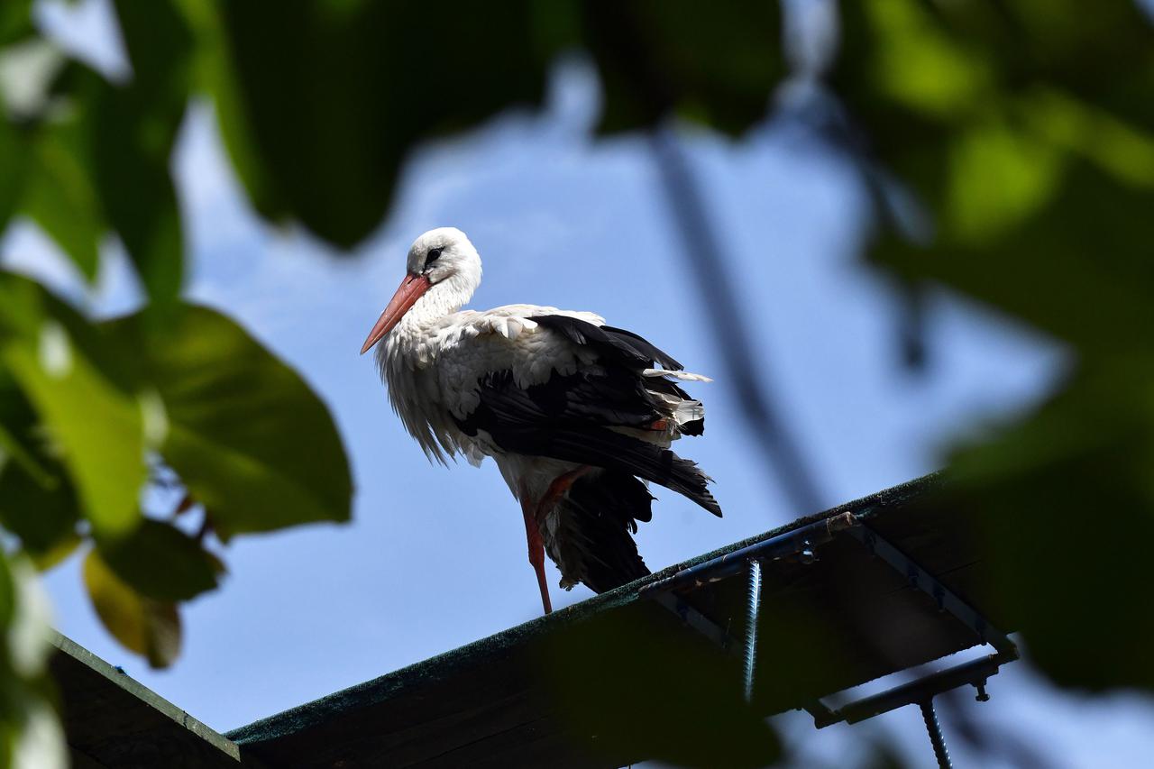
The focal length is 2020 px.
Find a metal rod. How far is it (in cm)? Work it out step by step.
Position in the image: (754, 552)
Edge pixels: (638, 593), (856, 519)
Size in the image = √((856 − 638)² + (593 − 519)²) = 230 px
Physical size ≈ 40.0 cm
Depth = focal length × physical size / size in the image = 2020 × 40.0 / 230 = 351.3 cm
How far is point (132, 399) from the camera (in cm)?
163.0
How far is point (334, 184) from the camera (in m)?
1.567
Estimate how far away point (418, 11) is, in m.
1.580
